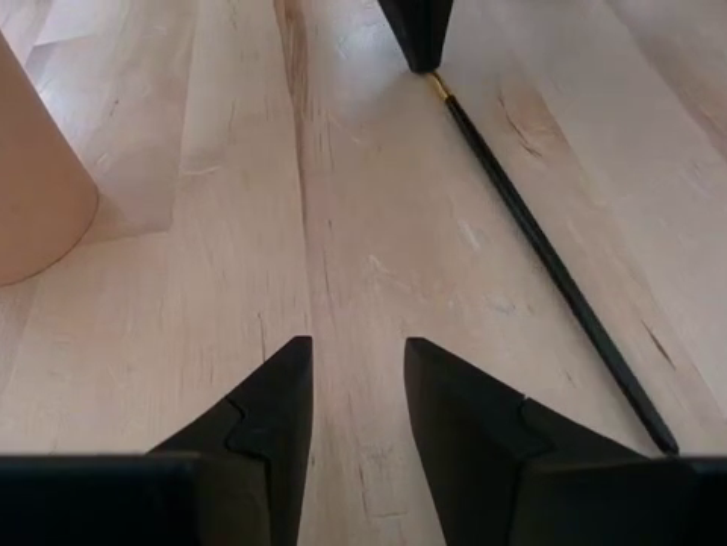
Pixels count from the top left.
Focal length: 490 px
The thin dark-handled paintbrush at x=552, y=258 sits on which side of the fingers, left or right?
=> Easy: right.
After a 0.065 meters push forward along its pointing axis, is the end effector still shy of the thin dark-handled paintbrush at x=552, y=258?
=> No
